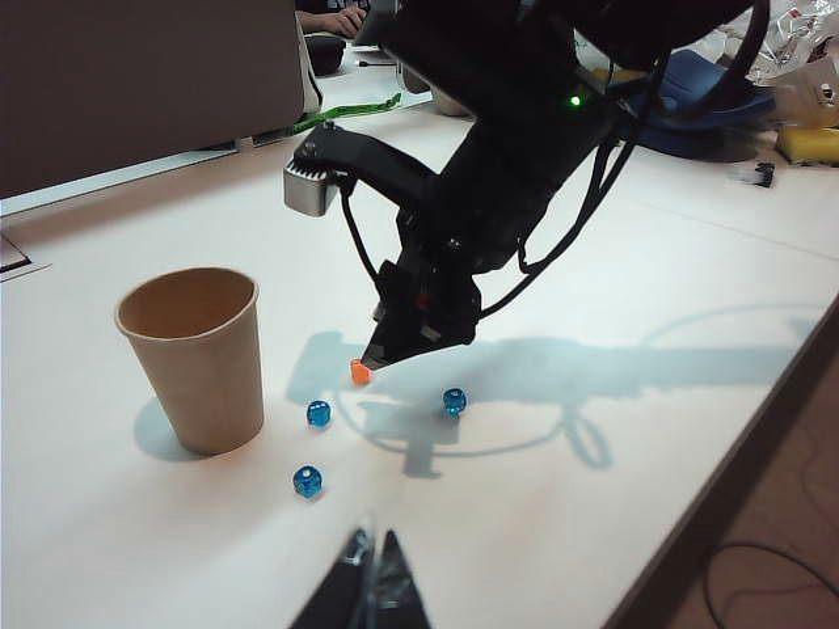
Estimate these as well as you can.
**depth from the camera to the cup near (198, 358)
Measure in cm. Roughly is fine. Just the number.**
31

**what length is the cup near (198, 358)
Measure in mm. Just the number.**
109

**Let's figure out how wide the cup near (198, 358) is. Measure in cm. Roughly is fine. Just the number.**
6

